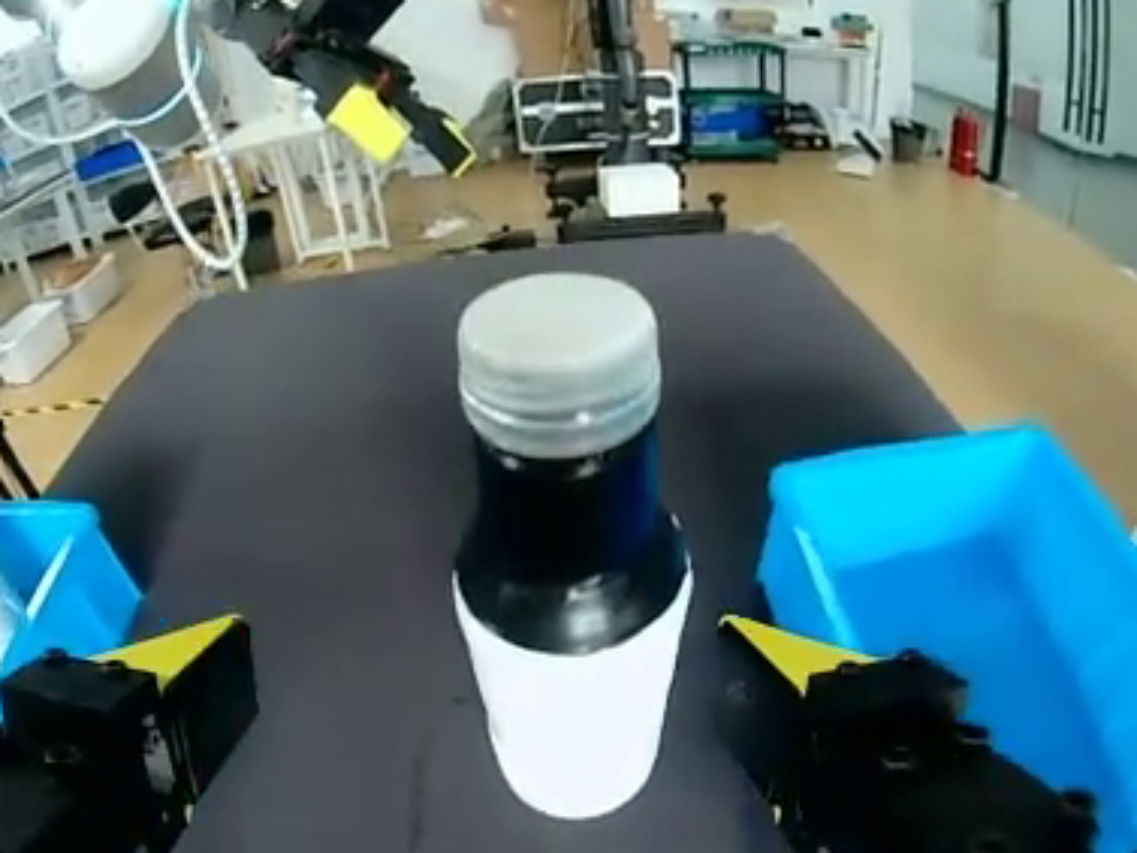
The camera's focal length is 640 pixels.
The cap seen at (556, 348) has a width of 1.5 inches.
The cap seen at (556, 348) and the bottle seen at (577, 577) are 2.1 inches apart.
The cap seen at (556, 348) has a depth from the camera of 4.5 inches.
